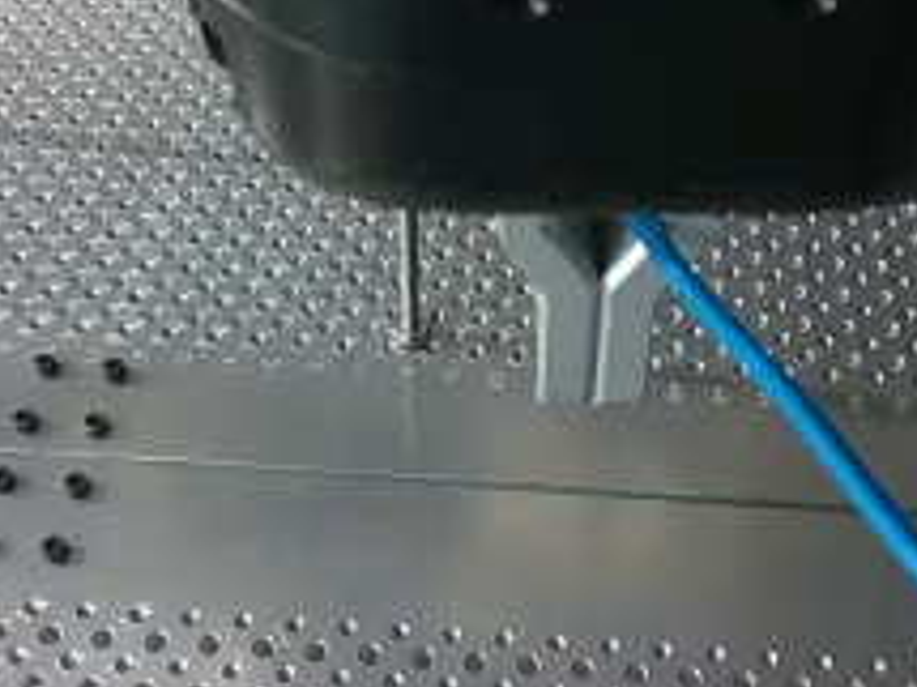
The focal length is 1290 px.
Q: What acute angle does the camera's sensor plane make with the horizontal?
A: about 40°
